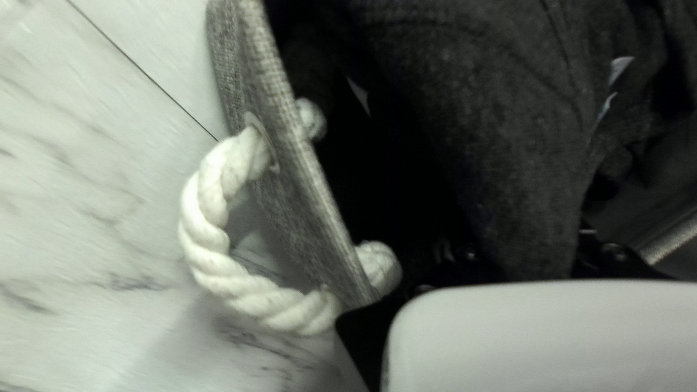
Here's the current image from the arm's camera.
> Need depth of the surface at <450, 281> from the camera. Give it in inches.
The surface at <450, 281> sits 4.3 in from the camera.
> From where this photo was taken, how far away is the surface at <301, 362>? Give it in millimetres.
In this image, the depth of the surface at <301, 362> is roughly 280 mm.
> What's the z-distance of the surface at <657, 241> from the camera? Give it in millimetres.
The camera sees the surface at <657, 241> at a depth of 196 mm.
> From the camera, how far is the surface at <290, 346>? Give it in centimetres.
The surface at <290, 346> sits 27.2 cm from the camera.
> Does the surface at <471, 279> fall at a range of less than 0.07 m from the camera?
Nope.
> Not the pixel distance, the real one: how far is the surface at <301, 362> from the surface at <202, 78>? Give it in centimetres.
The surface at <301, 362> and the surface at <202, 78> sit about 20.5 cm from each other.
